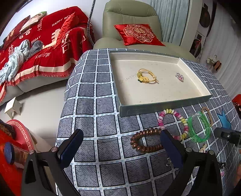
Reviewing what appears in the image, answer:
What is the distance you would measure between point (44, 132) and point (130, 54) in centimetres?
93.4

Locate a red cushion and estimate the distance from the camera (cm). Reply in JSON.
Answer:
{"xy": [138, 33], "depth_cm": 68.0}

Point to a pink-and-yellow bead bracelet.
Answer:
(173, 122)

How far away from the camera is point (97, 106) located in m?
0.178

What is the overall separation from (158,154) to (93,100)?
0.160 m

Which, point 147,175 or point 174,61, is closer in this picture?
point 147,175

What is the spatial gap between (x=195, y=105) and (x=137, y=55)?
0.238 m

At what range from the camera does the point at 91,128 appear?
0.150 meters

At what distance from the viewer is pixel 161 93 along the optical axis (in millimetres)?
201

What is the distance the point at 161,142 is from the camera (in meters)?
0.098

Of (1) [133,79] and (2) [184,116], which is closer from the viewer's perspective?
(2) [184,116]

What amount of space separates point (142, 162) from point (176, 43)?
1359 mm

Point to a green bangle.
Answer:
(199, 126)

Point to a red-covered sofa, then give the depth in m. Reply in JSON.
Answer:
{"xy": [56, 54], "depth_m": 0.571}

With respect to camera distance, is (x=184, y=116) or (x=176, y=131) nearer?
(x=176, y=131)

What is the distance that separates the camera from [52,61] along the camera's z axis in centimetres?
58.4

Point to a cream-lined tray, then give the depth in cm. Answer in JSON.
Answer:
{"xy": [150, 107], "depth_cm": 15.4}

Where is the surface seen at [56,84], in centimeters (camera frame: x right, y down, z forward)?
(-83.9, -23.8, 95.6)

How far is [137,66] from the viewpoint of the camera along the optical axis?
265mm

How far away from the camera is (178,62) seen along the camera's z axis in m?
0.310

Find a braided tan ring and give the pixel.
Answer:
(209, 114)

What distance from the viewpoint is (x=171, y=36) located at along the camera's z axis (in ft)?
2.830

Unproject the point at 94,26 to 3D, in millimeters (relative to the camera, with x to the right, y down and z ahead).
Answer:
(-406, -1163, 1007)
